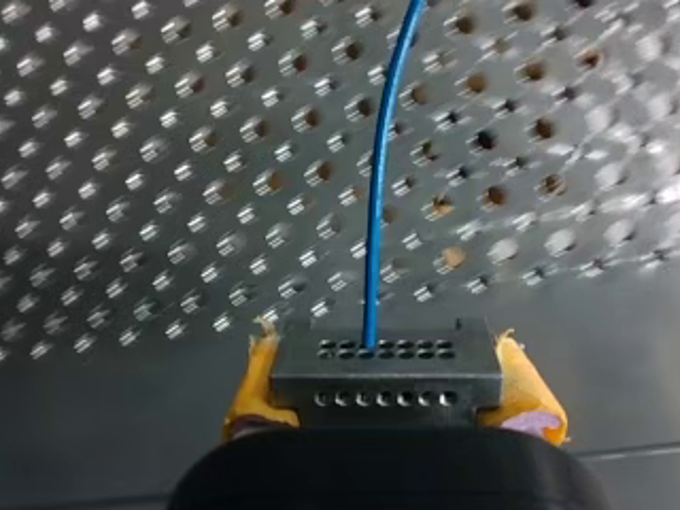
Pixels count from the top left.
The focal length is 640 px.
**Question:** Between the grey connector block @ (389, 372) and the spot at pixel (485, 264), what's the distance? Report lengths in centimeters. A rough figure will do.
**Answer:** I get 13 cm.

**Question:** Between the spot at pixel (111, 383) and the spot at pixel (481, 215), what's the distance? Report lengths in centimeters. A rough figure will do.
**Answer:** I get 16 cm.

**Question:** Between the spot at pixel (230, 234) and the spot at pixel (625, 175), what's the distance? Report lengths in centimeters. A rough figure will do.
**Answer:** I get 14 cm.

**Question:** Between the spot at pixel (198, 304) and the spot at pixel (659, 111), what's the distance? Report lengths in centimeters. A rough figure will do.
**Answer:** I get 18 cm.

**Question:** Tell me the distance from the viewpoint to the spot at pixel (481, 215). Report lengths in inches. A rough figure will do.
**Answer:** 9 in, roughly.

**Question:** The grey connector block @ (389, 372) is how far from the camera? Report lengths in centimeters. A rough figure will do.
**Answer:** The depth is 11 cm.

